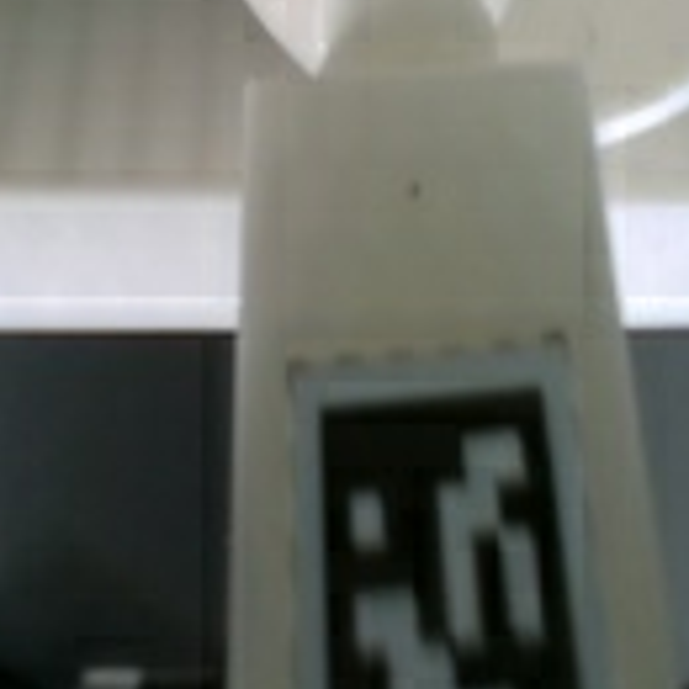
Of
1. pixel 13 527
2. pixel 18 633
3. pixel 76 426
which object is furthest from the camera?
pixel 18 633

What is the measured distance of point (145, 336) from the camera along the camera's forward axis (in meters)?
0.197

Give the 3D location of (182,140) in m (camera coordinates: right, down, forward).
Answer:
(-0.026, -0.018, 0.133)

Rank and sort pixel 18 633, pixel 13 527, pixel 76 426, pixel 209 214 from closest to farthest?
pixel 209 214
pixel 76 426
pixel 13 527
pixel 18 633

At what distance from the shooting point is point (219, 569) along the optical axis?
256mm

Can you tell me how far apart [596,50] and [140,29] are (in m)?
0.074

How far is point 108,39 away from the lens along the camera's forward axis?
0.456 ft

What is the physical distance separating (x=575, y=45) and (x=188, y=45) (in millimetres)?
63

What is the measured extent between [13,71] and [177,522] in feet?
0.385

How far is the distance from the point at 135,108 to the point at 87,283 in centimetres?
1.8

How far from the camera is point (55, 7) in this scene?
0.462 ft

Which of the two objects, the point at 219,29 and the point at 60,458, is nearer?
the point at 219,29

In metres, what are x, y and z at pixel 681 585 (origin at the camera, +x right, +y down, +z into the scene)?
(0.110, 0.044, 0.272)

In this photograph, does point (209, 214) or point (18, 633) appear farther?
point (18, 633)

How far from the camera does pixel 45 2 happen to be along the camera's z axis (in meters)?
0.141

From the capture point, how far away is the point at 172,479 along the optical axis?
22.9cm

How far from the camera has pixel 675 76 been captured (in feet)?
0.396

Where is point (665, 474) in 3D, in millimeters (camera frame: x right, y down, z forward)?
(92, 21, 237)

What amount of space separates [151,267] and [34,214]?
0.058ft

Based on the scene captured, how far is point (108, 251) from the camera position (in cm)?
13.4

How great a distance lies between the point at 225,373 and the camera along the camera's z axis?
0.675ft

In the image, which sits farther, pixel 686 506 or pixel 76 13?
pixel 686 506
